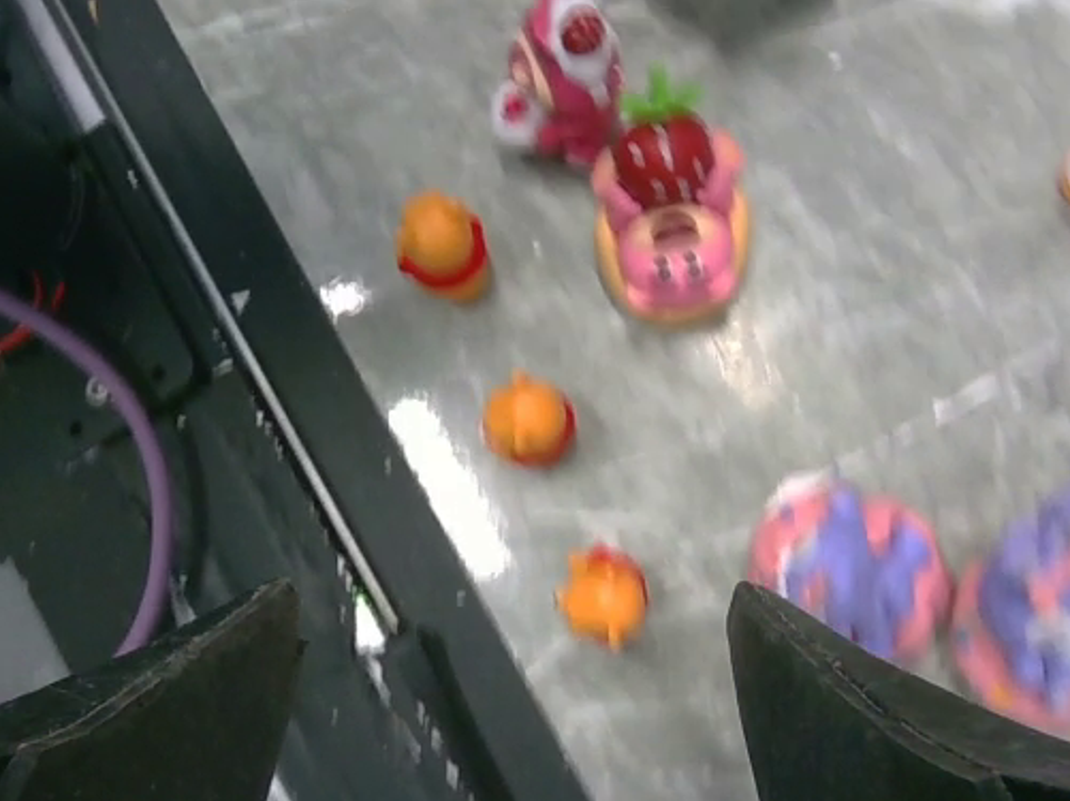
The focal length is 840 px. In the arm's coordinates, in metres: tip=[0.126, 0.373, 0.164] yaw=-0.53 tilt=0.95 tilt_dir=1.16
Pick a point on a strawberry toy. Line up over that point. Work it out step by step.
Strawberry toy: pixel (665, 152)
Spot straight below the gripper: (588, 585)
Gap right in the image ~ 0.025 m
Gap up in the image ~ 0.129 m
Image right, in the arm's axes = (cos(yaw), sin(yaw)) = (cos(-0.53), sin(-0.53)) = (0.863, -0.506)
Image up, in the arm's axes = (-sin(yaw), cos(yaw)) = (0.506, 0.863)
Move = gap right * image right + gap up * image up = 0.025 * (0.863, -0.506) + 0.129 * (0.506, 0.863) = (0.087, 0.099) m
Goal = tip + move = (0.126, 0.373) + (0.087, 0.099) = (0.213, 0.472) m
Distance to move = sqrt(0.087**2 + 0.099**2) = 0.132 m
Lined up already (within 0.02 m)? 0.132 >= 0.02, so no
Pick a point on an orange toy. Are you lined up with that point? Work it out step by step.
Orange toy: pixel (443, 246)
Spot straight below the gripper: (588, 585)
Gap right in the image ~ -0.046 m
Gap up in the image ~ 0.108 m
Image right, in the arm's axes = (cos(yaw), sin(yaw)) = (cos(-0.53), sin(-0.53)) = (0.863, -0.506)
Image up, in the arm's axes = (-sin(yaw), cos(yaw)) = (0.506, 0.863)
Move = gap right * image right + gap up * image up = -0.046 * (0.863, -0.506) + 0.108 * (0.506, 0.863) = (0.015, 0.116) m
Goal = tip + move = (0.126, 0.373) + (0.015, 0.116) = (0.141, 0.489) m
Distance to move = sqrt(0.015**2 + 0.116**2) = 0.117 m
Lined up (within 0.02 m)? 0.117 >= 0.02, so no
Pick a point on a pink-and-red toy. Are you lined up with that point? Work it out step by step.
Pink-and-red toy: pixel (556, 103)
Spot straight below the gripper: (588, 585)
Gap right in the image ~ -0.009 m
Gap up in the image ~ 0.154 m
Image right, in the arm's axes = (cos(yaw), sin(yaw)) = (cos(-0.53), sin(-0.53)) = (0.863, -0.506)
Image up, in the arm's axes = (-sin(yaw), cos(yaw)) = (0.506, 0.863)
Move = gap right * image right + gap up * image up = -0.009 * (0.863, -0.506) + 0.154 * (0.506, 0.863) = (0.070, 0.137) m
Goal = tip + move = (0.126, 0.373) + (0.070, 0.137) = (0.196, 0.510) m
Distance to move = sqrt(0.070**2 + 0.137**2) = 0.154 m
Lined up (within 0.02 m)? 0.154 >= 0.02, so no
